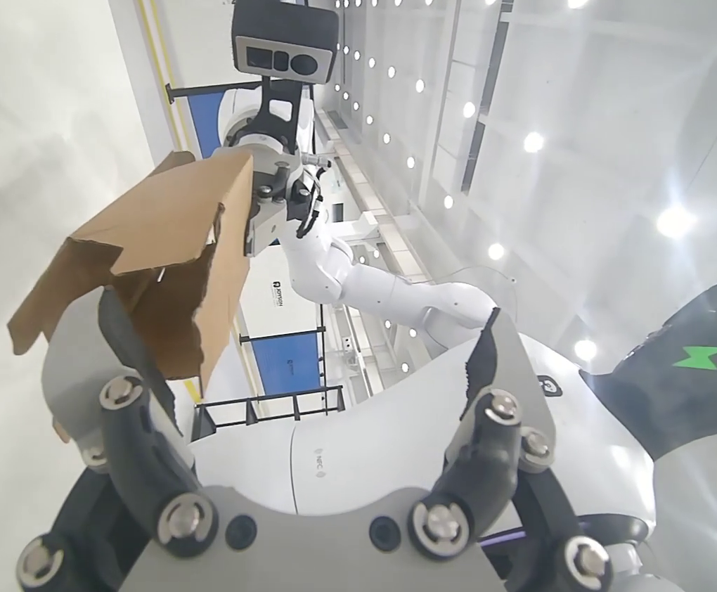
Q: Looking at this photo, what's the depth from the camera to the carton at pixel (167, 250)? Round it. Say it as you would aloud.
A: eleven centimetres
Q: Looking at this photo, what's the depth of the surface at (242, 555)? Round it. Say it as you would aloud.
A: five centimetres
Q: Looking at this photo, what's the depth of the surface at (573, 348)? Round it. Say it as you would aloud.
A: four hundred forty-five centimetres
